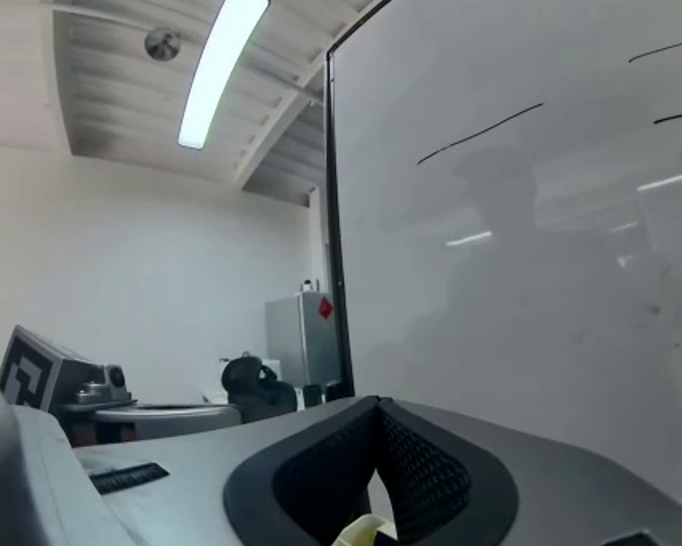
Query: what is distance between the surface at <599, 215> and the surface at <312, 194>
I need it in cm.
Result: 351.0cm.
Query: What's the camera depth reading for the surface at <482, 135>? I need it in cm.
Result: 18.1cm.
Query: How far does the camera sit from the surface at <426, 63>? I need it in cm.
Result: 23.5cm.
Query: Tell which is farther away: the surface at <425, 98> or the surface at <317, 399>.
Result: The surface at <317, 399>.
Query: Work out how far the surface at <599, 215> is from the camera's viewpoint. I need it in cm.
Result: 10.8cm.
